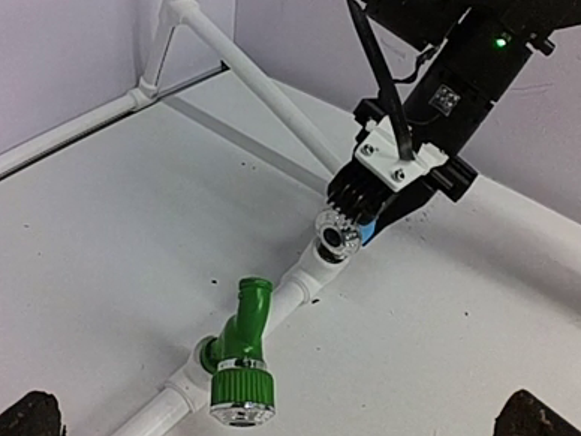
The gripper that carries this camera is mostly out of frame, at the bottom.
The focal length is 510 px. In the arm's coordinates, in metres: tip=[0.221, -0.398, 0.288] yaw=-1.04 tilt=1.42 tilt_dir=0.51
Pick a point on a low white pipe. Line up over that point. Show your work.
Low white pipe: at (184, 394)
Where the gripper would land: below the picture
Offset right in the picture ~ -0.046 m
Offset up in the picture ~ 0.144 m
Picture right, in the arm's axes = (cos(yaw), sin(yaw)) = (cos(-1.04), sin(-1.04)) = (0.506, -0.862)
Picture up, in the arm's axes = (-sin(yaw), cos(yaw)) = (0.862, 0.506)
Move = offset right * picture right + offset up * picture up = -0.046 * (0.506, -0.862) + 0.144 * (0.862, 0.506) = (0.101, 0.113) m
Target = tip + move = (0.221, -0.398) + (0.101, 0.113) = (0.322, -0.285) m
Distance to move = sqrt(0.101**2 + 0.113**2) = 0.152 m
Lined up to begin with (within 0.02 m)? 0.152 >= 0.02, so no
